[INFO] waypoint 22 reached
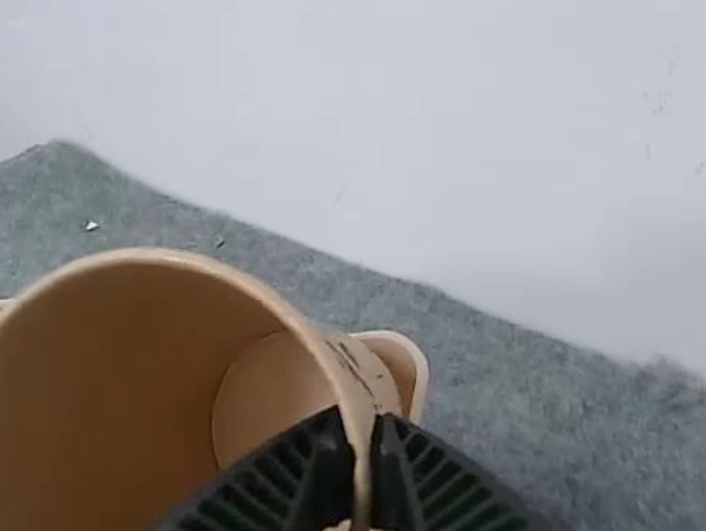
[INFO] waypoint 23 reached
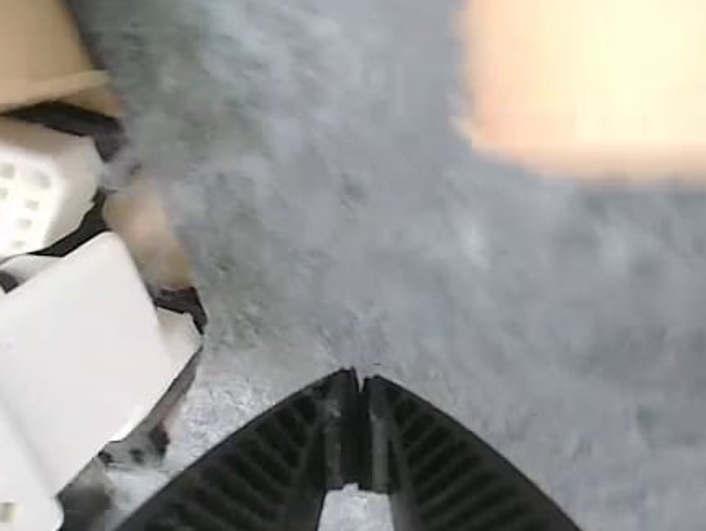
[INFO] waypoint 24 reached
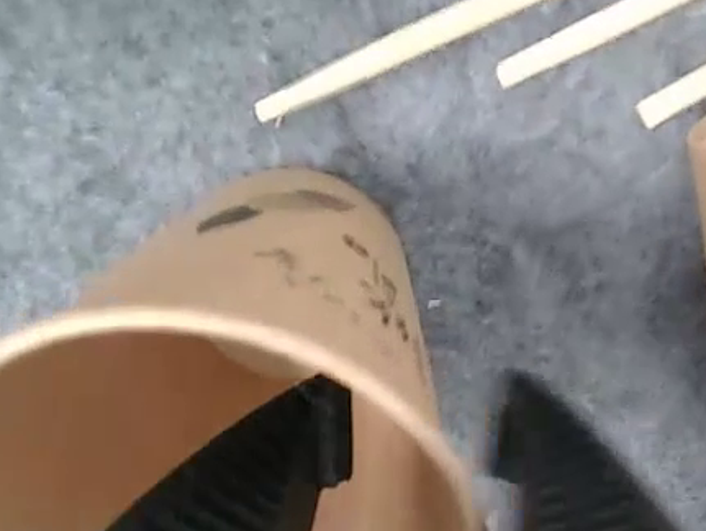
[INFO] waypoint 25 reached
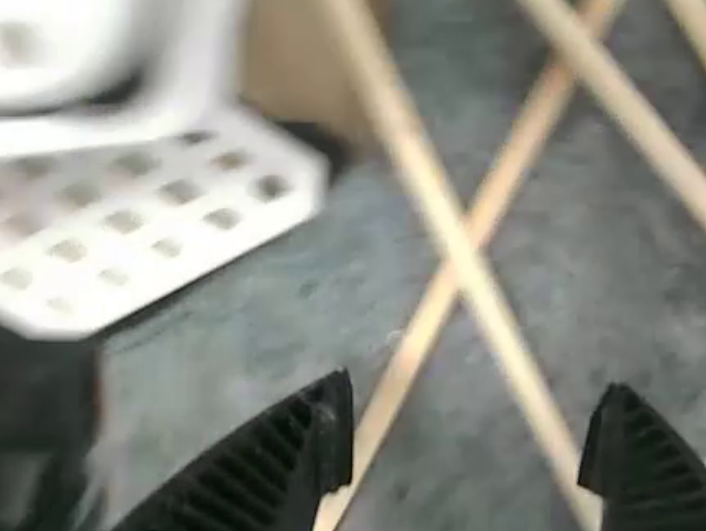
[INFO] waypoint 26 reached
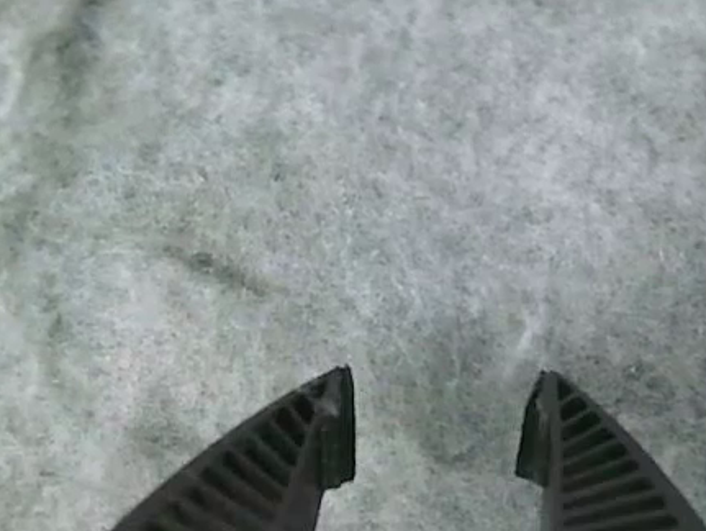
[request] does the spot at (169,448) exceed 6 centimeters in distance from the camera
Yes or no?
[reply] Yes
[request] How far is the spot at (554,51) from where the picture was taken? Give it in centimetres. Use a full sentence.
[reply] In this image, the depth of the spot at (554,51) is roughly 15.6 centimeters.
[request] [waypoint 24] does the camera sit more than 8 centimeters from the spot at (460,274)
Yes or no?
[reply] Yes
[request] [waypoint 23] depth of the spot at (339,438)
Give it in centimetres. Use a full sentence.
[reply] The distance between the lens and the spot at (339,438) is 12.1 centimeters.
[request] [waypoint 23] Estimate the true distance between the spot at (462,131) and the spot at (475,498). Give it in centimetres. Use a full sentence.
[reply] The spot at (462,131) and the spot at (475,498) sit about 8.5 centimeters from each other.
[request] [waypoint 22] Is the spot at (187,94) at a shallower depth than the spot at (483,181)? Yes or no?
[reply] No
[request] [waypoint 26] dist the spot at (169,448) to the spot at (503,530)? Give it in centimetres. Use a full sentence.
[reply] The Euclidean distance from the spot at (169,448) to the spot at (503,530) measures 6.8 centimeters.
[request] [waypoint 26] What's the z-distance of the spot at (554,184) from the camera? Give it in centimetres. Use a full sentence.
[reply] The camera is separated from the spot at (554,184) by 15.2 centimeters.
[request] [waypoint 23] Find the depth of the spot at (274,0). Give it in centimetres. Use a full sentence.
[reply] The image puts the spot at (274,0) at a depth of 15.8 centimeters.
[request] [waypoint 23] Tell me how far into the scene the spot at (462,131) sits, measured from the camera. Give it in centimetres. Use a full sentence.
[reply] Along the camera's viewing axis, the spot at (462,131) is 15.9 centimeters out.
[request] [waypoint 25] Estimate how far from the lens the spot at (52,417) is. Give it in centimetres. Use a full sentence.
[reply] The spot at (52,417) sits 16.2 centimeters from the camera.
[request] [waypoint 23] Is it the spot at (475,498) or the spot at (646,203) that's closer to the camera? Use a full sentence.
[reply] Between the spot at (475,498) and the spot at (646,203), the one more in the foreground is the spot at (475,498).
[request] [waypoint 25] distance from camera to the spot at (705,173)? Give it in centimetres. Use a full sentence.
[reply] The image puts the spot at (705,173) at a depth of 14.9 centimeters.
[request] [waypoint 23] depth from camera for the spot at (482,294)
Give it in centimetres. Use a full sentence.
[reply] Relative to the camera, the spot at (482,294) sits at a depth of 17.7 centimeters.
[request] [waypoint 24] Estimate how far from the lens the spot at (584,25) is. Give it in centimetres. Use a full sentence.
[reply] Along the camera's viewing axis, the spot at (584,25) is 14.7 centimeters out.
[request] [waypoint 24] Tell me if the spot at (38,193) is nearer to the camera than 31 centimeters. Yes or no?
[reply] Yes
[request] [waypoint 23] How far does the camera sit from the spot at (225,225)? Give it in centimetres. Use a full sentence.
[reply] The image puts the spot at (225,225) at a depth of 19.3 centimeters.
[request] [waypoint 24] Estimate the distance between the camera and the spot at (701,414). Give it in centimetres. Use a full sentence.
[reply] The spot at (701,414) appears at a camera distance of 18.6 centimeters.
